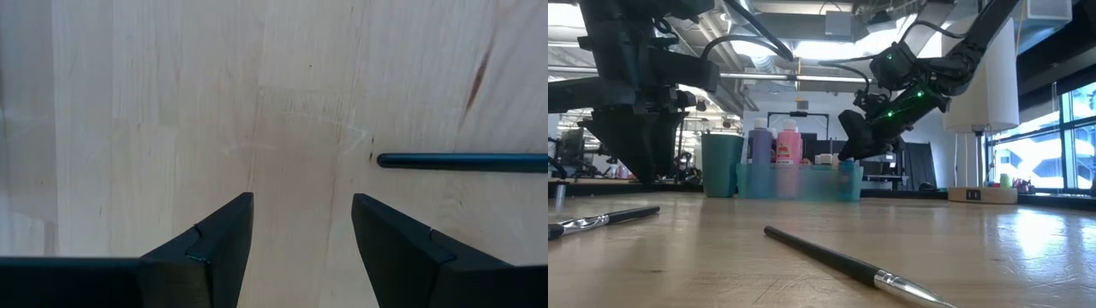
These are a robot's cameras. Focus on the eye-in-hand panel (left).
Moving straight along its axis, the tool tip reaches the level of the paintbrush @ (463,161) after 16 mm.
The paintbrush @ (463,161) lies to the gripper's right.
